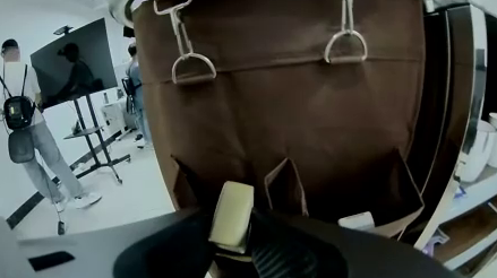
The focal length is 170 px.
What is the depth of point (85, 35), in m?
1.279
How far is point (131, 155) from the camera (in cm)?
229.1
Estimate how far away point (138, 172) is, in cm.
184.0
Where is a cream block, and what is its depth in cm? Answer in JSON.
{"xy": [233, 213], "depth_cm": 9.4}
